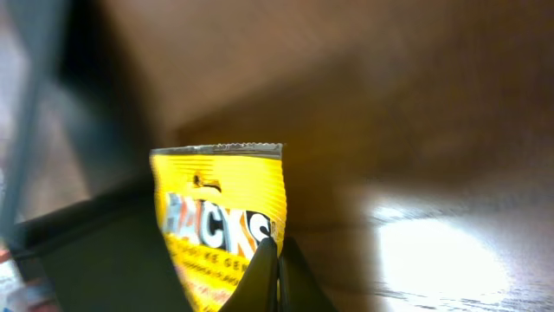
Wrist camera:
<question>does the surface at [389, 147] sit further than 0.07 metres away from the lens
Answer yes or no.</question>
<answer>yes</answer>
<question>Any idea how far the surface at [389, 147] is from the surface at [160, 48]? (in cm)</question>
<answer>Around 12.9 centimetres, point to point.</answer>
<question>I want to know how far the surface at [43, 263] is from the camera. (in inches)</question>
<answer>Roughly 5.5 inches from the viewpoint.</answer>
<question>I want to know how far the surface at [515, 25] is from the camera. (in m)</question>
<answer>Its depth is about 0.065 metres.</answer>
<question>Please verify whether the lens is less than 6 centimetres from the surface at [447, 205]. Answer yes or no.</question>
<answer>no</answer>
